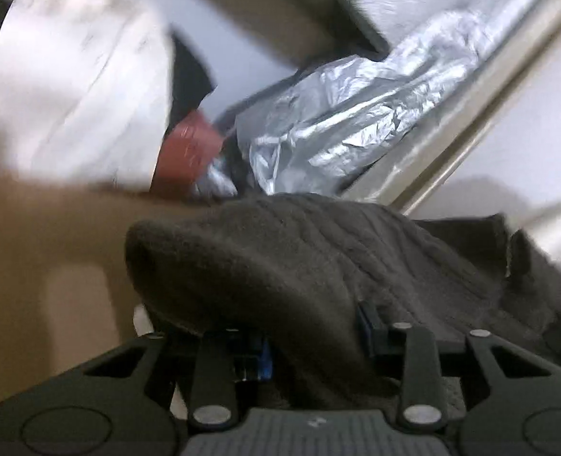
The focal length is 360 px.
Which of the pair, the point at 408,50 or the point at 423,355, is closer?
the point at 423,355

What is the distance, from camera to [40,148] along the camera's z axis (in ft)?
0.97

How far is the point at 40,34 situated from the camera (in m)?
0.28

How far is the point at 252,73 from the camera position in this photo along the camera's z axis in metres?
0.81

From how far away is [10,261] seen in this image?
0.721 feet

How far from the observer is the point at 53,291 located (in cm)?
23.6

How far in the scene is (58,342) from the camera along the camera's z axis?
21.1cm

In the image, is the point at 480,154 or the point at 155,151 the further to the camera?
the point at 480,154

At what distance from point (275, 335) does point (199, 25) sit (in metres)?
0.70

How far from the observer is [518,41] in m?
0.86

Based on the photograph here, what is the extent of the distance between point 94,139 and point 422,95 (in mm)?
936

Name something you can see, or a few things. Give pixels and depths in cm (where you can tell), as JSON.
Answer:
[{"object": "white garment", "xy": [71, 89], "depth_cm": 29.8}, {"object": "brown table", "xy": [23, 257], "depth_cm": 23.2}, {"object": "dark grey knitted garment", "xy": [311, 267]}]

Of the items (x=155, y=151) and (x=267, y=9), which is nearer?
(x=155, y=151)

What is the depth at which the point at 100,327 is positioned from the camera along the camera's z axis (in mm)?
248

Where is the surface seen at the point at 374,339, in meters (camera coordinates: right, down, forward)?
(0.028, 0.034, 0.104)

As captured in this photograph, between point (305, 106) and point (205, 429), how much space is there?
92.8 centimetres

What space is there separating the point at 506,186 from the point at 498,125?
0.864 feet

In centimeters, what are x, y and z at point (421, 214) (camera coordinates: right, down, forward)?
(52.5, -5.3, 126.7)
